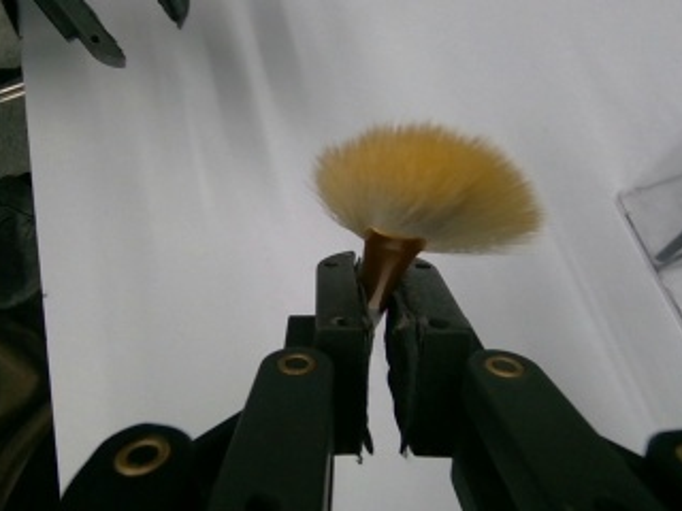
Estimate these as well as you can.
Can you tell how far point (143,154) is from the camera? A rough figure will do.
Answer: 11 in
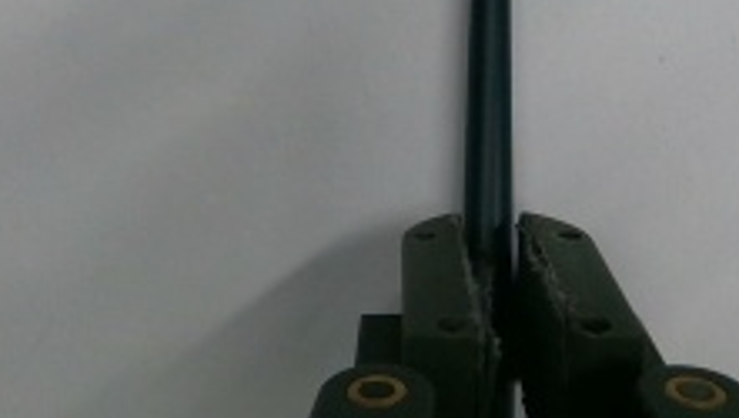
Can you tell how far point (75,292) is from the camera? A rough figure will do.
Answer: 5 in
